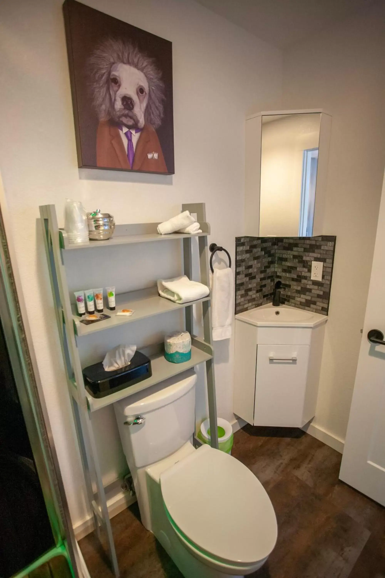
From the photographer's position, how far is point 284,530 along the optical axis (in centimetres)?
145

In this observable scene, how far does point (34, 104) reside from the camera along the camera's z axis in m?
1.01

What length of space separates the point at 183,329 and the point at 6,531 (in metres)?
1.06

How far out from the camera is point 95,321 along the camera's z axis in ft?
3.58

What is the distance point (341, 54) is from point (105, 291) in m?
1.75

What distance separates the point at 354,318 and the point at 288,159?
3.28ft

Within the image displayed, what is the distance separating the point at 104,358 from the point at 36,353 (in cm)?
27

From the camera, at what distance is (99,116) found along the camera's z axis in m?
1.10

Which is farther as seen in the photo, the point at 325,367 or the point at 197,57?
the point at 325,367

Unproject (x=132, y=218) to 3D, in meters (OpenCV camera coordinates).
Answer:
(-0.28, -0.32, 1.32)

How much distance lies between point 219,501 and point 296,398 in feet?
3.02

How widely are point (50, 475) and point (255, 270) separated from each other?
1.54 m

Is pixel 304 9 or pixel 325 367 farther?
pixel 325 367

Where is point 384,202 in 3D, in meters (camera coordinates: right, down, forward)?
(0.88, -0.40, 1.32)

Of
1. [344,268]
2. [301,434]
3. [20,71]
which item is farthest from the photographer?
[301,434]

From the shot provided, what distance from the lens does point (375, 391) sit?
1489 millimetres

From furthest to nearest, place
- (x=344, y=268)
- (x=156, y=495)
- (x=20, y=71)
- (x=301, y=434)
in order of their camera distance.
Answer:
(x=301, y=434) → (x=344, y=268) → (x=156, y=495) → (x=20, y=71)

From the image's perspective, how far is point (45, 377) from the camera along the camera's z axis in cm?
121

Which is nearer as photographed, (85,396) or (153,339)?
(85,396)

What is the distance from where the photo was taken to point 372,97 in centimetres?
147

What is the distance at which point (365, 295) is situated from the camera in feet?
5.39

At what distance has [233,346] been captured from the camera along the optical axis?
6.40 feet

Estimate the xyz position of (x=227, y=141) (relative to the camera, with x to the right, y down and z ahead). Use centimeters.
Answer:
(20, -82, 161)
